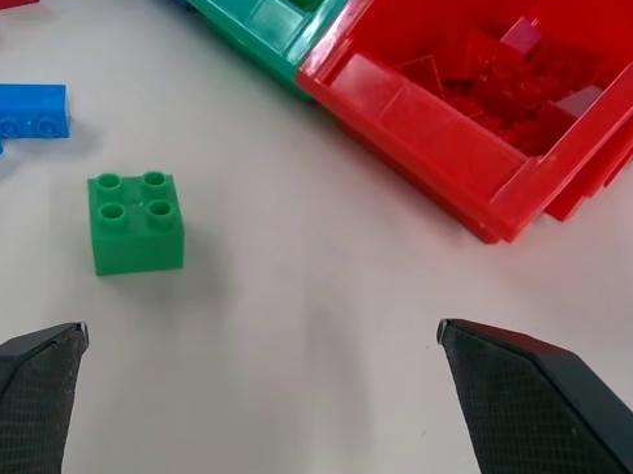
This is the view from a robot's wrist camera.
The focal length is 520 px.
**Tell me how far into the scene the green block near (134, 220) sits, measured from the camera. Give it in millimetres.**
177 millimetres

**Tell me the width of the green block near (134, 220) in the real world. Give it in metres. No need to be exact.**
0.03 metres

